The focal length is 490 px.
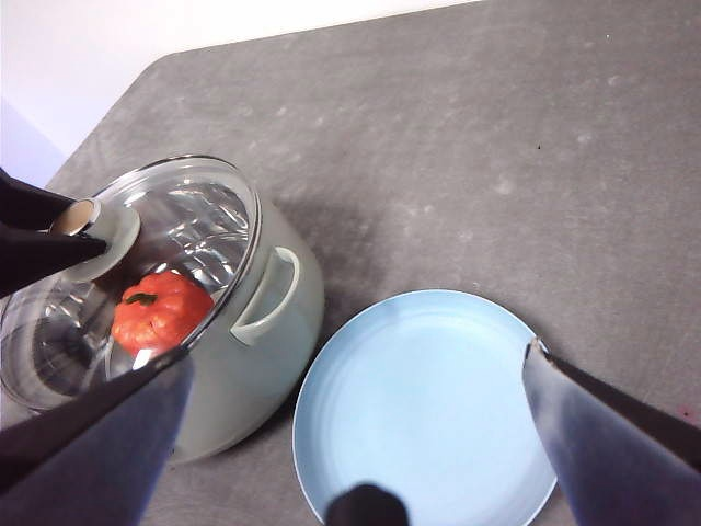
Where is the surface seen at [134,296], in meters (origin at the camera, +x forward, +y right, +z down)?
(0.402, -0.183, 0.028)

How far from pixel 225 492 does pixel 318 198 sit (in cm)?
31.1

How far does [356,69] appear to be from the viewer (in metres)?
0.69

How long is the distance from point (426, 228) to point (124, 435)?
0.40 metres

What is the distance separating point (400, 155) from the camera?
1.814 ft

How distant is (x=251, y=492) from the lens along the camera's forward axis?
39.1 centimetres

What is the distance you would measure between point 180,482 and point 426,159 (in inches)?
15.34

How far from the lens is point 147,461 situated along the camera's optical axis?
10.3 cm

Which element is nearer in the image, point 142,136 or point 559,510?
point 559,510

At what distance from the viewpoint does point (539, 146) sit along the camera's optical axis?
1.585 ft

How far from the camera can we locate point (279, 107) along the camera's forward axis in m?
0.71

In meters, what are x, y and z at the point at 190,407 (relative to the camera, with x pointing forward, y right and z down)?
(0.340, -0.116, 0.100)

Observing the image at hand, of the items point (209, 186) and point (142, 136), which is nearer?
point (209, 186)

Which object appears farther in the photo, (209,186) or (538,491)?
(209,186)

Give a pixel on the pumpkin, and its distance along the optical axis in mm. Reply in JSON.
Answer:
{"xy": [161, 310], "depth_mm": 394}

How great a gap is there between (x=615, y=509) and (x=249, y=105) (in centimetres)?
73.8

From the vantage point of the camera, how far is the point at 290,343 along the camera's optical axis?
38.0 cm

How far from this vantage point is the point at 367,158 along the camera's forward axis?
57.0cm
